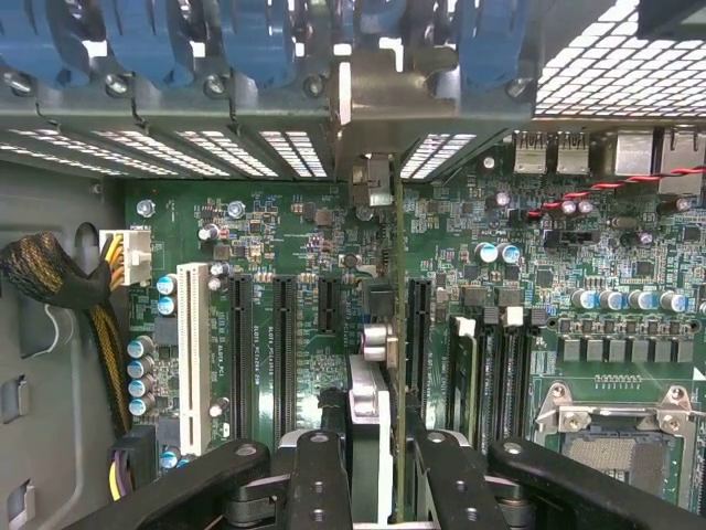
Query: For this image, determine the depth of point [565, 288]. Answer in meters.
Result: about 0.199 m
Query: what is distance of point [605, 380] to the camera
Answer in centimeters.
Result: about 20.2 cm
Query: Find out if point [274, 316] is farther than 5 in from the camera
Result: yes
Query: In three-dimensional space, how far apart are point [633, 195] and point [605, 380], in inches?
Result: about 3.4 in
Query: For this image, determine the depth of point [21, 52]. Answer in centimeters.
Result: about 7.7 cm
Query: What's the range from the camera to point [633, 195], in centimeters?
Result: about 18.3 cm
